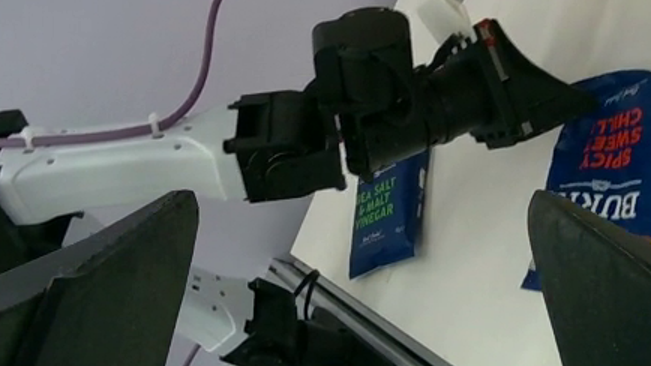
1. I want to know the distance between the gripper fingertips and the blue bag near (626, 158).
353 mm
